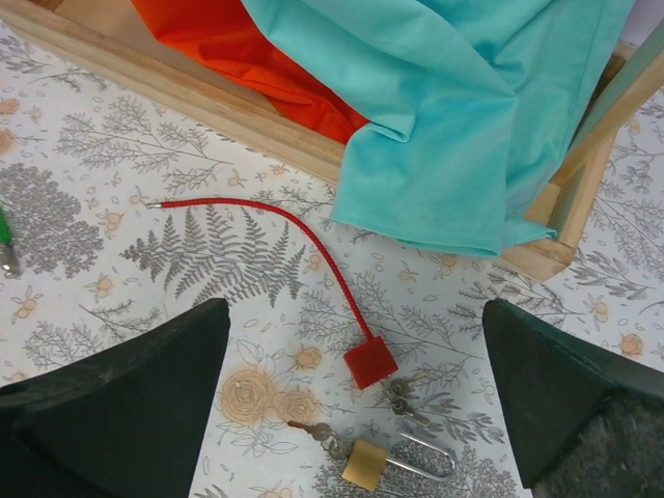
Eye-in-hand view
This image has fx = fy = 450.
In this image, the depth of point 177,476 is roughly 11 centimeters.
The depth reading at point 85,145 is 43 centimeters.
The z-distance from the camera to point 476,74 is 33 centimeters.
